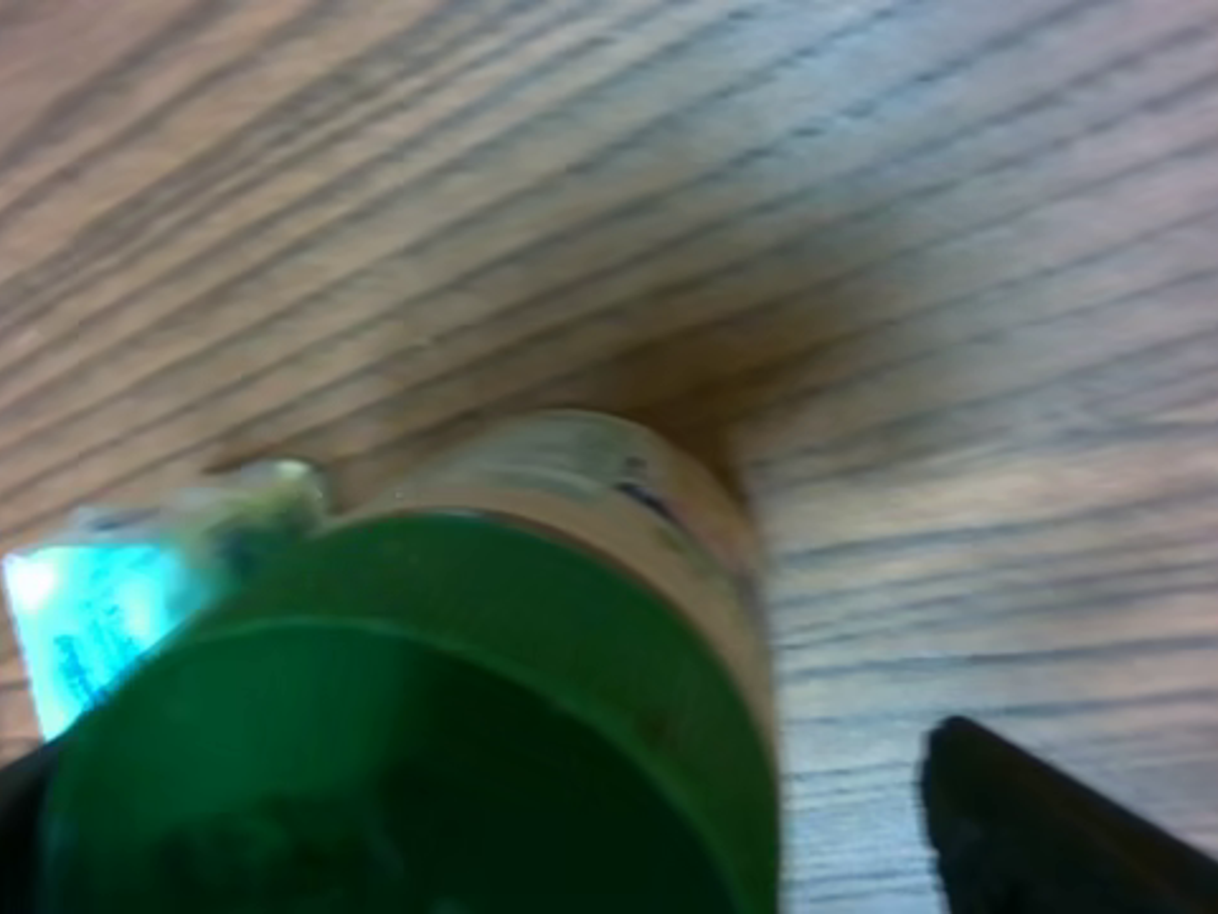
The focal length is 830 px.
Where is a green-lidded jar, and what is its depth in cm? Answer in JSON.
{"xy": [450, 732], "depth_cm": 6.0}
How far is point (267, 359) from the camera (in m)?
0.149
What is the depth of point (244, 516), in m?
0.125
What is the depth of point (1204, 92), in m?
0.111
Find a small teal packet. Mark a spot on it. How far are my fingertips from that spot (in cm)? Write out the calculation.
Where the fingertips would meet: pixel (556, 755), depth ≈ 9.5 cm
Small teal packet: pixel (105, 585), depth ≈ 10.6 cm
Ahead = object depth - fingertip depth = 10.6 - 9.5 = 1.1 cm
Right of the fingertips ≈ -5.9 cm
Down from the fingertips ≈ -1.8 cm
Distance = √(ahead² + right² + down²) = √(1.1² + (-5.9)² + (-1.8)²) = 6.3 cm
